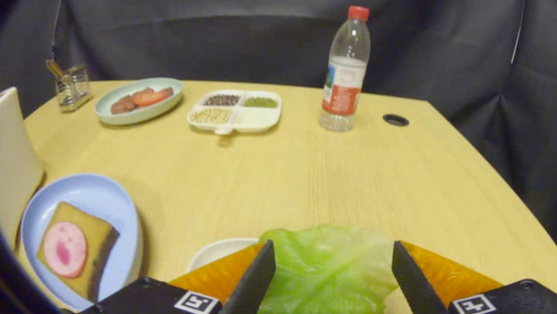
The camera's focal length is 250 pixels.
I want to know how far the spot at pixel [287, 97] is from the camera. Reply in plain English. Maybe 53.2 cm.
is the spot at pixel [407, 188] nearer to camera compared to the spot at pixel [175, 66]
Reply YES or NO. YES
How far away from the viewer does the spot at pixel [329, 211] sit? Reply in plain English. The depth is 26.3 cm.
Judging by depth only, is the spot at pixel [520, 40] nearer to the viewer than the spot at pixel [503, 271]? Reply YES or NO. NO
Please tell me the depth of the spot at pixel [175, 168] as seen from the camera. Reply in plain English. Approximately 32.5 cm.
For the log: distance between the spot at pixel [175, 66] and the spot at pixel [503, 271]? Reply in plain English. 92.4 cm or so.
